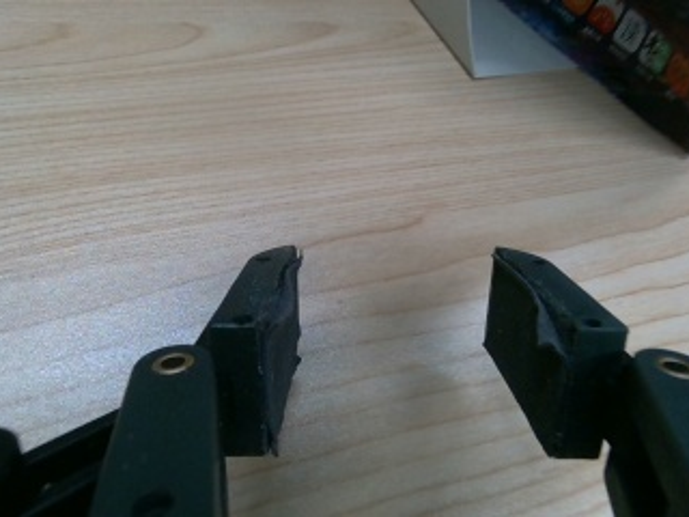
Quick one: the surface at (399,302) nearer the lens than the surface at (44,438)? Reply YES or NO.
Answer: NO.
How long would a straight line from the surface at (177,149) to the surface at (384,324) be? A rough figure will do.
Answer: It comes to 0.08 m.
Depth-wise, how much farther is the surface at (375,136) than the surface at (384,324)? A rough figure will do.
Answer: Something like 0.04 m.
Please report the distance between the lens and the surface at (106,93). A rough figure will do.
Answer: I'd estimate 0.14 m.
